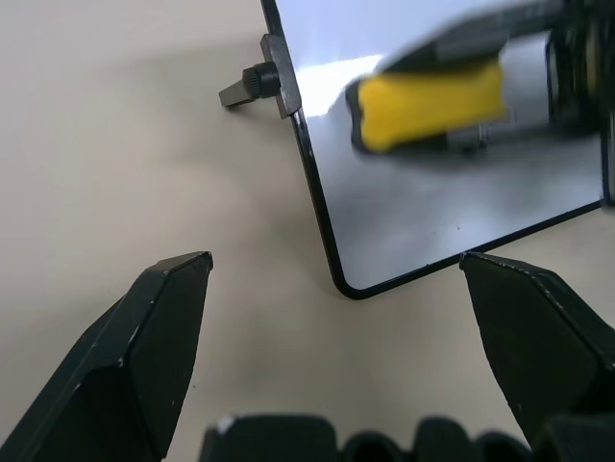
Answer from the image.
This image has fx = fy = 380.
Operator: The small yellow eraser block: how wide in inches?
Robot: 1.1 inches
